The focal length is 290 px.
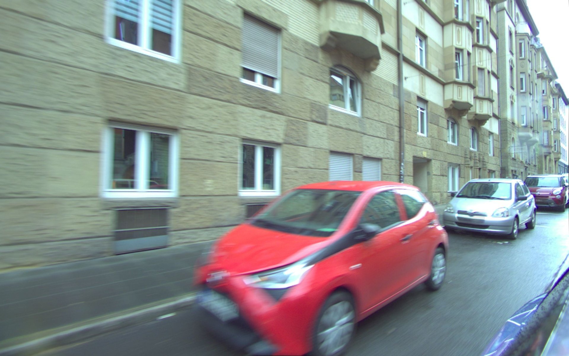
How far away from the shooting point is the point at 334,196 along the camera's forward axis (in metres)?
4.12

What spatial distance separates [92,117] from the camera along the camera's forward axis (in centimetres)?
520

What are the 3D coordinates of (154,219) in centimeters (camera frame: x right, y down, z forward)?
(-256, 88, 594)

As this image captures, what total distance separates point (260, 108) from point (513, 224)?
6.84m

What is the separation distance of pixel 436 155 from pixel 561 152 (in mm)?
47477

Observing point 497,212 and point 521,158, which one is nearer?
point 497,212

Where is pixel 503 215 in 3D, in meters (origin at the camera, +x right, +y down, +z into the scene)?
(5.47, 0.97, 7.24)

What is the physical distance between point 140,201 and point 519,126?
34.6m

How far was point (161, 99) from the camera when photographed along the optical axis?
5.99 m

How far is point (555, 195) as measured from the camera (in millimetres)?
13158

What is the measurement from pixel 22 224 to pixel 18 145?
118 centimetres

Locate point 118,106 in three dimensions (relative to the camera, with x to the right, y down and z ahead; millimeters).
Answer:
(-3016, -1226, 5486)

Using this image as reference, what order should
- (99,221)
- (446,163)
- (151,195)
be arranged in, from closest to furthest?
(99,221), (151,195), (446,163)

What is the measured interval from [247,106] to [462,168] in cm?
1556

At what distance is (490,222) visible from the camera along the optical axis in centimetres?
729

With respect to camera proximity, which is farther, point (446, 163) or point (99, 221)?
point (446, 163)

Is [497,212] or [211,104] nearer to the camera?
[211,104]

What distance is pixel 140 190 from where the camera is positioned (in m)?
5.89

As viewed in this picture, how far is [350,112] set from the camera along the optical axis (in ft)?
33.7

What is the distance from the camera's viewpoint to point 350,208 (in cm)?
496

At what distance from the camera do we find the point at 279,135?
26.6 feet

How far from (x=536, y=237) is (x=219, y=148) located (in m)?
8.04

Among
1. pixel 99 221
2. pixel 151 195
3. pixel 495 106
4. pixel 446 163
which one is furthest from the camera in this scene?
pixel 495 106
